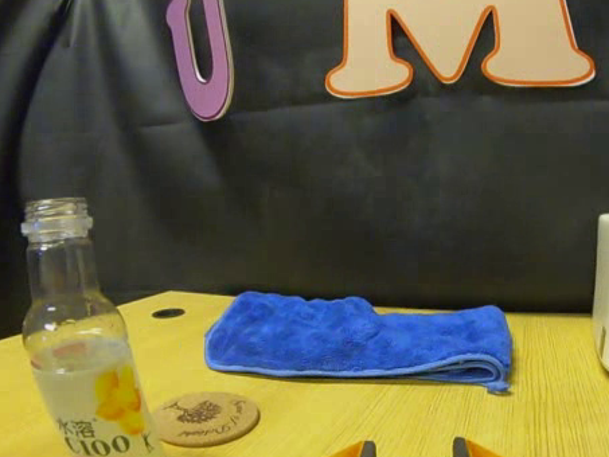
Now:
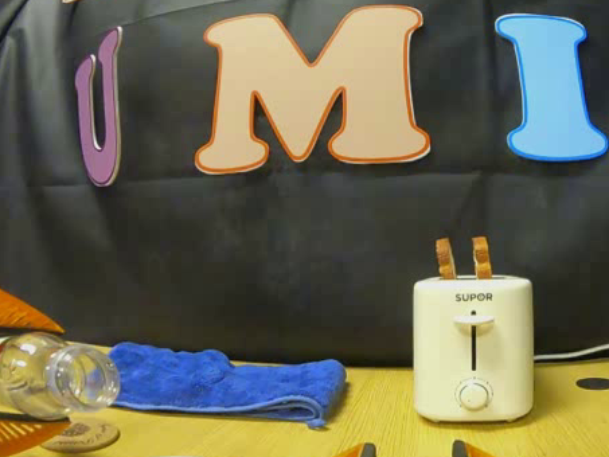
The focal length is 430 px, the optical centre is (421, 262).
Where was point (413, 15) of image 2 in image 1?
out of view
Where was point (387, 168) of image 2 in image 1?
[549, 93]
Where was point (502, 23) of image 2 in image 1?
out of view
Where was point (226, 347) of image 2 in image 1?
[366, 292]
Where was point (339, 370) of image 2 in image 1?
[502, 318]
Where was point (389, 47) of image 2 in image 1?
out of view
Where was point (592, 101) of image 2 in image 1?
out of view
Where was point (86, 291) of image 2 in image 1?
[195, 237]
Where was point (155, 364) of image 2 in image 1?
[287, 318]
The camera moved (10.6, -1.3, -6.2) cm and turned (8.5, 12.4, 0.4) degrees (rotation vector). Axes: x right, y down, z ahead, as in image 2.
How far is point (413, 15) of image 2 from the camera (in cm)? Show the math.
In image 1: out of view, so can't triangulate
Estimated depth ~ 63.4 cm
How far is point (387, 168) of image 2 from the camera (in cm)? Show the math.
In image 1: (549, 93)
Lens distortion: too large to triangulate
Estimated depth ~ 65.8 cm
